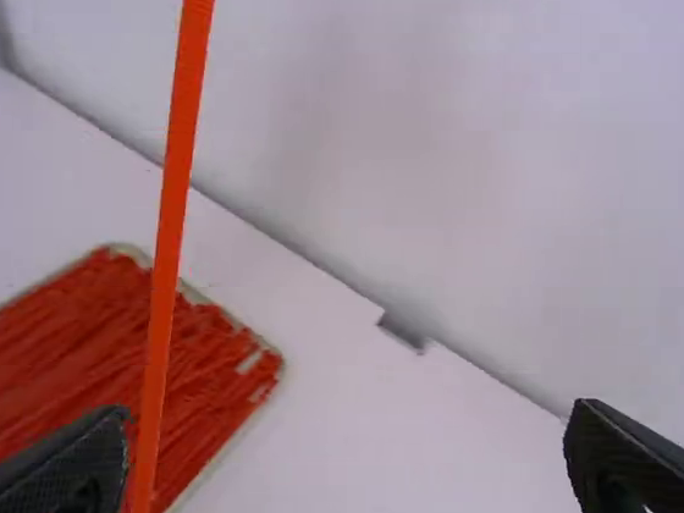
Point column 529, row 297 has a depth from the camera of 0.492 m.
From the viewpoint of this photo, point column 550, row 92 is 0.382 m away.
In the comparison between point column 660, row 40 and point column 259, row 299, the closer to the camera is point column 660, row 40.
Along the camera's viewing axis, point column 327, row 275 is 0.601 m out.
In camera coordinates, point column 667, row 38 has a depth of 0.325 m.
Point column 402, row 31 sits 0.417 m from the camera.
